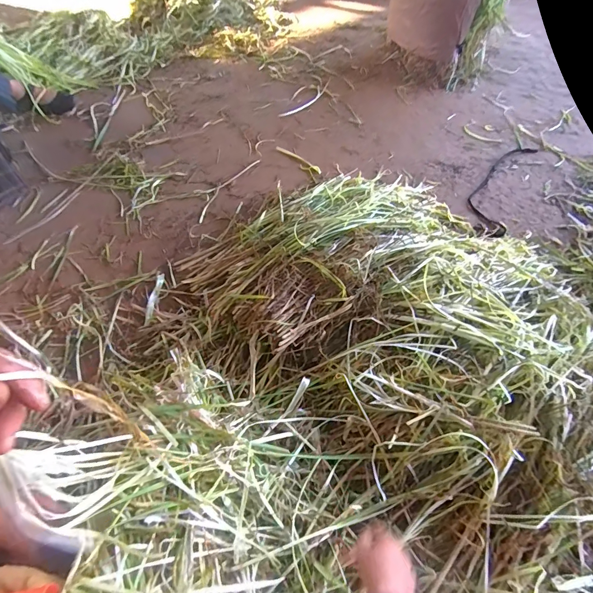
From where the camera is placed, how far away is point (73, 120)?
4.329 feet

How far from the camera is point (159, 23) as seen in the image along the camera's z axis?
5.450 feet

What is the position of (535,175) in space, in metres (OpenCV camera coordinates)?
(0.812, -0.411, 1.188)

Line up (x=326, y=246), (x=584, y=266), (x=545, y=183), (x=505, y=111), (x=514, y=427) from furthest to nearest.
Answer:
1. (x=505, y=111)
2. (x=545, y=183)
3. (x=584, y=266)
4. (x=326, y=246)
5. (x=514, y=427)

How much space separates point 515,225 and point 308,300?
2.369 feet

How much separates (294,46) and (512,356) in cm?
177.5

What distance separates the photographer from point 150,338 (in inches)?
30.79

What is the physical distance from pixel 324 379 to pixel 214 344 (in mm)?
256

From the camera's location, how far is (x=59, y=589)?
1.301 feet

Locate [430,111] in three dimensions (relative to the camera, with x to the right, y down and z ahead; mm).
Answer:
(551, -763, 1440)

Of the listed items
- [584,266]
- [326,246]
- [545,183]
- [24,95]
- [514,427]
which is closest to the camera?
[514,427]

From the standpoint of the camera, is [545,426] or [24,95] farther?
[24,95]

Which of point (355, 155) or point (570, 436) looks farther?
point (355, 155)

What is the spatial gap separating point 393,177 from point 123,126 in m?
0.968

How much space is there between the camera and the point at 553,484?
565 mm

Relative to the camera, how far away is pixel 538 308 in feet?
2.635

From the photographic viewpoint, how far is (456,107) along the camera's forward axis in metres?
1.456

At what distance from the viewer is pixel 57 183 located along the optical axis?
1.092 meters

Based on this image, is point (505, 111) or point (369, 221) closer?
point (369, 221)

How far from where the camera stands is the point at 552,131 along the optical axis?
4.439 ft

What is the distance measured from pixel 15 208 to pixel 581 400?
1459mm

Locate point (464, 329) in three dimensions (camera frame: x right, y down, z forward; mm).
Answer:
(340, 66, 708)

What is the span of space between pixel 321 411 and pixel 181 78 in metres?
1.533
